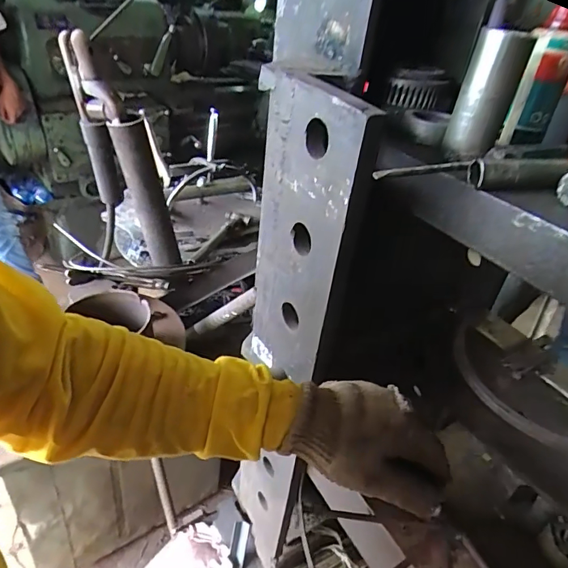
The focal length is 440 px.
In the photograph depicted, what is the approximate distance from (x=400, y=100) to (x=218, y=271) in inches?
18.63

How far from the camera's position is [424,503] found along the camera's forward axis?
1.129ft

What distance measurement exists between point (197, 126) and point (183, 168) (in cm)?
114.1

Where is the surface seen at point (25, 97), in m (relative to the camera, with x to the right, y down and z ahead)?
(-0.989, -0.712, 1.676)

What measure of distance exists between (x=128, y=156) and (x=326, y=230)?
38.3cm

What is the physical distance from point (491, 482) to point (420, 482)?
1.357m

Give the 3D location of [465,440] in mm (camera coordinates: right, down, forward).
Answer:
(658, 567, 1592)

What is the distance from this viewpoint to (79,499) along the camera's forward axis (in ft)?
3.123

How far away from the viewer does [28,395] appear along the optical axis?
0.293 metres

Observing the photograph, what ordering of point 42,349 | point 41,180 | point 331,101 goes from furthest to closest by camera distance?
point 41,180 → point 331,101 → point 42,349

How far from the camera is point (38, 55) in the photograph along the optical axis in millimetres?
1633

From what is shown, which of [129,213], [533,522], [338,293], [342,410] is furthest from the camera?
[533,522]

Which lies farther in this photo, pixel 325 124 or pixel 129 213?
pixel 129 213

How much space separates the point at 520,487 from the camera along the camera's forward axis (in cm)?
135.6

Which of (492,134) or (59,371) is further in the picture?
(492,134)

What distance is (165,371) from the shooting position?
0.342 m

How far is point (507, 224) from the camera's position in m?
0.321

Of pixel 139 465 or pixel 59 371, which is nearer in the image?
pixel 59 371

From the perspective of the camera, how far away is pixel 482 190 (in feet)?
1.085

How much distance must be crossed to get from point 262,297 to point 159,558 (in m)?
0.841

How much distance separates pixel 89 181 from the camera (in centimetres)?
194.9

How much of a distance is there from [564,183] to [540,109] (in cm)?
11.2

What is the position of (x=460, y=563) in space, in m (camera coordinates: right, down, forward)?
(0.132, 0.209, 0.328)
